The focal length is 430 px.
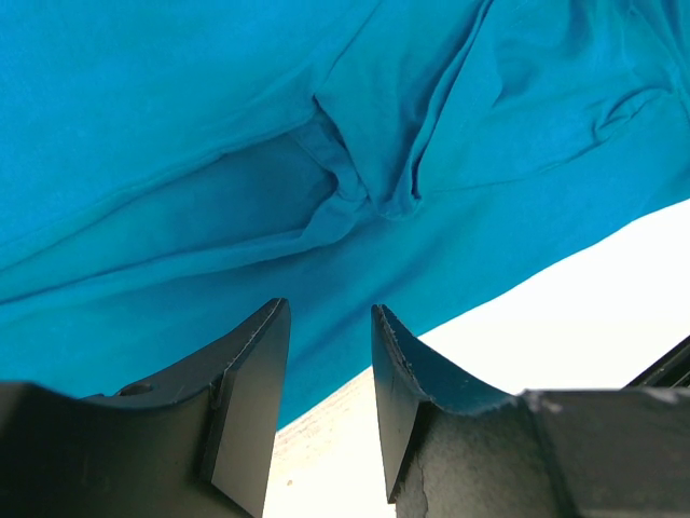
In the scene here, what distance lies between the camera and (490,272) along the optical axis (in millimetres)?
229

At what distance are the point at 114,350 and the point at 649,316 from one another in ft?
1.077

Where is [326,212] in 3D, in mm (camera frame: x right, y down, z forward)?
(-7, -22, 180)

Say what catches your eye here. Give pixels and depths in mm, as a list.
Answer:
- bare table (604, 291): 268 mm
- wrinkled teal shirt (161, 108): 153 mm

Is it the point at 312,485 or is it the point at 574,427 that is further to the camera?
the point at 312,485

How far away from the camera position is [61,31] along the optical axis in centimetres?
13.7

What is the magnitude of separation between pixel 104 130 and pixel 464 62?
15.1 cm

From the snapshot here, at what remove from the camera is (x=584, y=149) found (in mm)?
231

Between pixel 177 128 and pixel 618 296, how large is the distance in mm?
278

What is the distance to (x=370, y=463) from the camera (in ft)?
0.760

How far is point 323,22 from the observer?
16.6 centimetres

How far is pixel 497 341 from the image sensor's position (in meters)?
0.244

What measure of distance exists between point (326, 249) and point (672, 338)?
0.926ft

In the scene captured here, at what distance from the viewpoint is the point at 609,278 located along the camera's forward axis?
0.267 meters

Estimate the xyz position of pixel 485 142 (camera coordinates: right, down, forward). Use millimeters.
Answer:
(70, -59, 207)

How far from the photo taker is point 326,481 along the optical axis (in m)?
0.223

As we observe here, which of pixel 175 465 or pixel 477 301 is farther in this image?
pixel 477 301

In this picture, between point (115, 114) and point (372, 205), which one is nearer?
point (115, 114)
